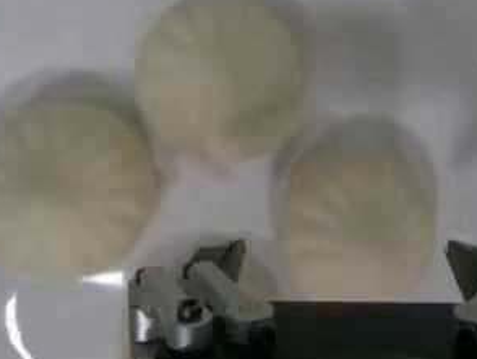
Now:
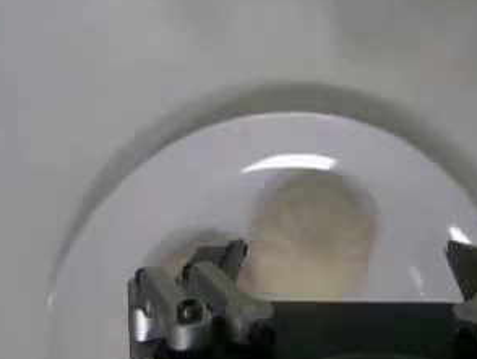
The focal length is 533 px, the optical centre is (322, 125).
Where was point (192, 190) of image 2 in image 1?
[32, 19]
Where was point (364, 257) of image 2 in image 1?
[293, 105]
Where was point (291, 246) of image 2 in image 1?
[189, 95]
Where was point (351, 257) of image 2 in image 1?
[275, 106]
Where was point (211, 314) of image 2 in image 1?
on the gripper
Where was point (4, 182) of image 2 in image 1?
out of view
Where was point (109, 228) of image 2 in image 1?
out of view
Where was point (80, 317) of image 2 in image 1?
out of view
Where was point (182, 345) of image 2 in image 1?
on the gripper
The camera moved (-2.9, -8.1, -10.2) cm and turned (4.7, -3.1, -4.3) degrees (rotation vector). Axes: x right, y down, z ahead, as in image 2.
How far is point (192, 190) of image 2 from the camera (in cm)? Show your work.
Same point in image 1: (32, 19)
Lens distortion: small
Corrected for the turn = (32, 19) rotated by (-4.7, 3.1, 4.3) degrees = (79, 47)
Parallax in y = 47 - 190 = -143 px
Pixels from centre = 47 - 125 = -78 px
Depth = (focal length * move down - pixels from centre * move ahead) / parallax = (533 * (-8.1) - (-78) * (-10.2)) / (-143) = (-4317.3 - 795.6) / (-143) = -5112.9 / (-143) = 35.8 cm
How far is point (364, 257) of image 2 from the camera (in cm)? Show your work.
Same point in image 1: (293, 105)
Lens distortion: small
Corrected for the turn = (293, 105) rotated by (-4.7, 3.1, 4.3) degrees = (322, 148)
Parallax in y = 148 - 257 = -109 px
Pixels from centre = 148 - 125 = 23 px
Depth = (focal length * move down - pixels from centre * move ahead) / parallax = (533 * (-8.1) - 23 * (-10.2)) / (-109) = (-4317.3 - (-234.6)) / (-109) = -4082.7 / (-109) = 37.5 cm
